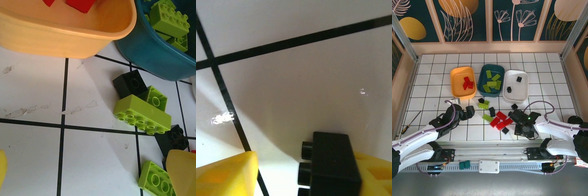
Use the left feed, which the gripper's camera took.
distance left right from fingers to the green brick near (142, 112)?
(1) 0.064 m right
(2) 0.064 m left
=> 1
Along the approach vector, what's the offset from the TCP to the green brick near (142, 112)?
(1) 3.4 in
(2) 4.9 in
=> 1
